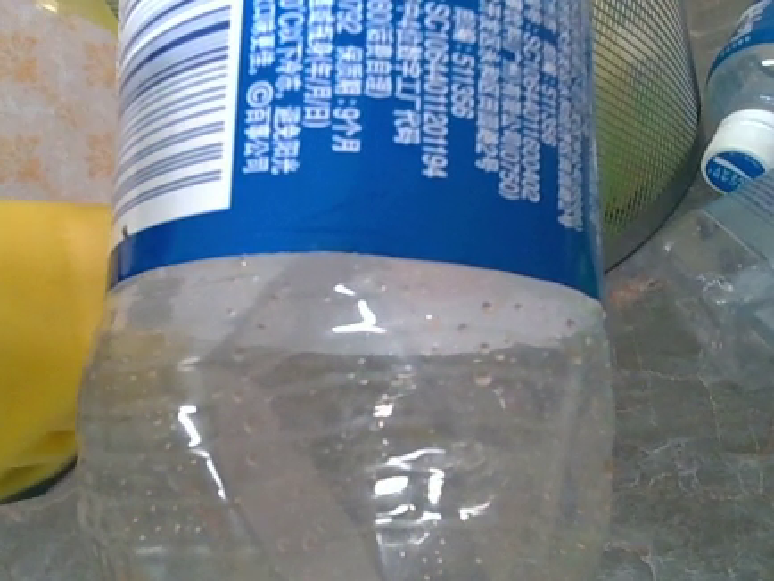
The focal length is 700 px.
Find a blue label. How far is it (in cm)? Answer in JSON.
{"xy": [318, 104], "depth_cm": 5.9}
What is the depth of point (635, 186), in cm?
31.0
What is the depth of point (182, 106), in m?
0.063
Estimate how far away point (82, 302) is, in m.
0.110
